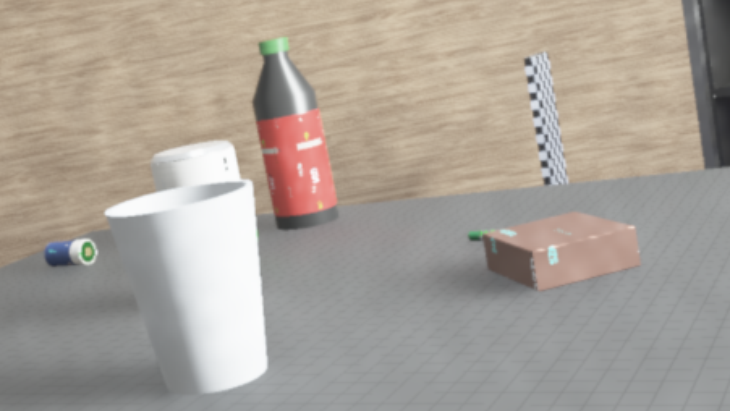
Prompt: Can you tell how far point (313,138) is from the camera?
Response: 111.0cm

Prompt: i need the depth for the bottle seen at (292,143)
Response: 110.1cm

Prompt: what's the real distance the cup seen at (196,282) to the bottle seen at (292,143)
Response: 48.6cm

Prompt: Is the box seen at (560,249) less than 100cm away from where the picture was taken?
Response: Yep

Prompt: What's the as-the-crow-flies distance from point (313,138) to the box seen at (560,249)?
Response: 42.8cm

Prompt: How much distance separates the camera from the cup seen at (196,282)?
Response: 62.7cm

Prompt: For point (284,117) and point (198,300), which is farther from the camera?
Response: Point (284,117)

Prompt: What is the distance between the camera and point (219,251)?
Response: 62.9cm

